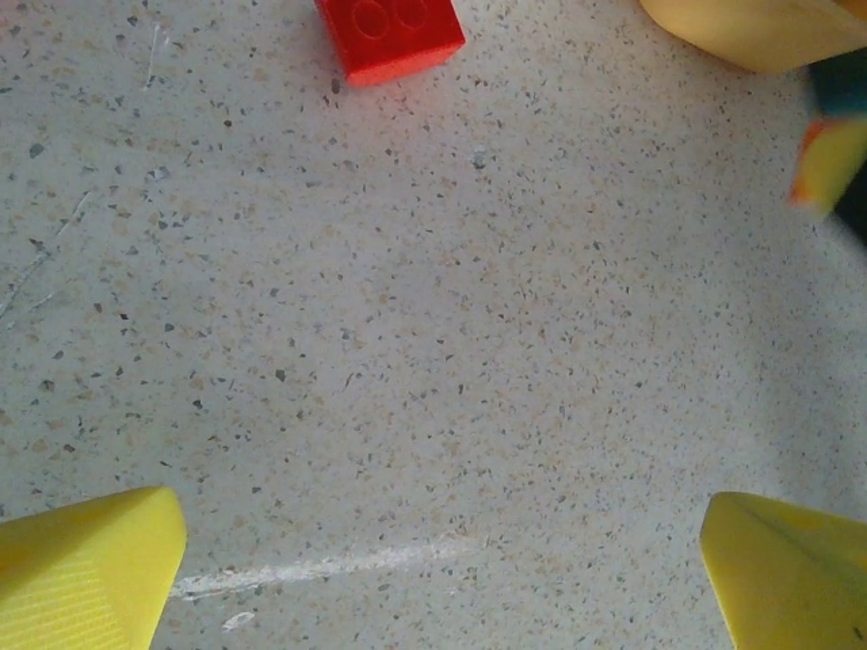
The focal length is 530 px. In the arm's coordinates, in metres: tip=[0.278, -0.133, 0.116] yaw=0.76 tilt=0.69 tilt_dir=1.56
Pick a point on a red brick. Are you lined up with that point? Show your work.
Red brick: at (393, 30)
Spot straight below the gripper: (293, 421)
Gap right in the image ≈ 0.026 m
Gap up in the image ≈ 0.133 m
Image right, in the arm's axes = (cos(yaw), sin(yaw)) = (cos(0.76), sin(0.76)) = (0.725, 0.689)
Image up, in the arm's axes = (-sin(yaw), cos(yaw)) = (-0.689, 0.725)
Move = gap right × image right + gap up × image up = 0.026 × (0.725, 0.689) + 0.133 × (-0.689, 0.725) = (-0.073, 0.114) m
Target = tip + move = (0.278, -0.133) + (-0.073, 0.114) = (0.205, -0.019) m
Length of the move = √((-0.073)² + 0.114²) = 0.135 m
Lined up (within 0.02 m)? 0.135 ≥ 0.02, so no
